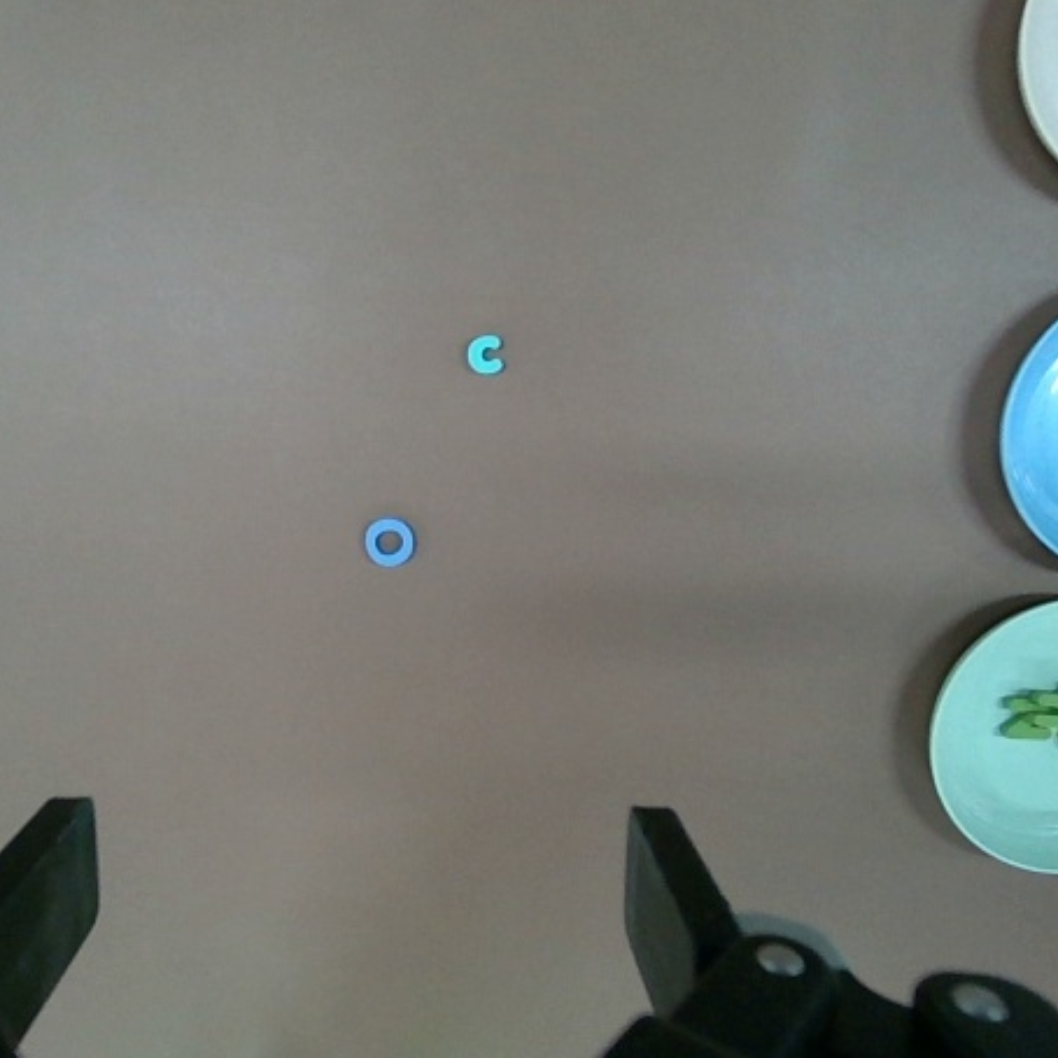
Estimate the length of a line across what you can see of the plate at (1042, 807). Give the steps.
Real size ≈ 18.8 cm
Edges: (1044, 607), (1044, 870)
Size in pixels = 870 - 607 = 263 px
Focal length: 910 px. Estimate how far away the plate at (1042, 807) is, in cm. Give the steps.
Depth = focal length · real size / size in pixels = 910 · 18.8 / 263 = 65.0 cm
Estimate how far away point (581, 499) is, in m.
0.614
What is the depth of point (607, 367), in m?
0.600
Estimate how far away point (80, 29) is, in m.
0.574
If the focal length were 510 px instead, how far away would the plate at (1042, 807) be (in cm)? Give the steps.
Depth = focal length · real size / size in pixels = 510 · 18.8 / 263 = 36.5 cm
